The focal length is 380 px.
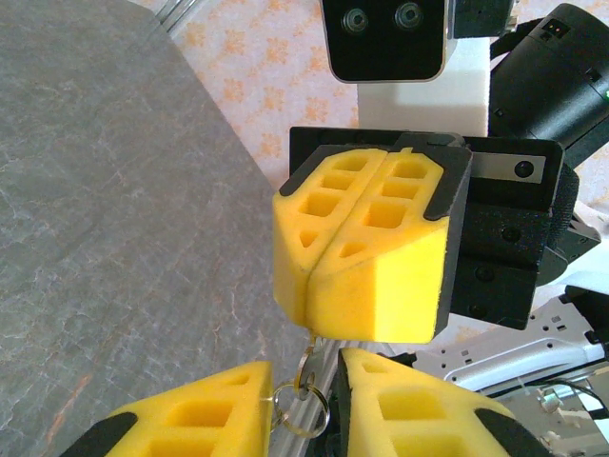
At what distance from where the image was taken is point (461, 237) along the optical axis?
14.1 centimetres

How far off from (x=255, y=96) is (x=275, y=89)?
0.047 metres

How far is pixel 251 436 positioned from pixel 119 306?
337mm

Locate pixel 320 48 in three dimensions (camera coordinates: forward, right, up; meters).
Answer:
(0.723, 0.039, 0.352)

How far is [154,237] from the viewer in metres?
0.439

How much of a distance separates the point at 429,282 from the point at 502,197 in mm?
68

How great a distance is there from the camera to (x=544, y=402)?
3.816 feet

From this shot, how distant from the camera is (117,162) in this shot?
0.454 metres

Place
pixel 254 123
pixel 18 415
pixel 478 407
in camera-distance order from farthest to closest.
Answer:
pixel 254 123
pixel 18 415
pixel 478 407

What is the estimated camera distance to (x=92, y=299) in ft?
1.108

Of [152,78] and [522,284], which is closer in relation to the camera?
[522,284]

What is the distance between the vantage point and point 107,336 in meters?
0.331

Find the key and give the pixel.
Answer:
(314, 364)

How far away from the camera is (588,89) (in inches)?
6.77

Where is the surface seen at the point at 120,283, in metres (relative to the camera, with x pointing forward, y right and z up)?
(0.370, -0.178, -0.053)

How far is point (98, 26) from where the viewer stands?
0.572m

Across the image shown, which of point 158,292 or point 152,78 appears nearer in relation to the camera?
point 158,292

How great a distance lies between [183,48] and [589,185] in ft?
2.738
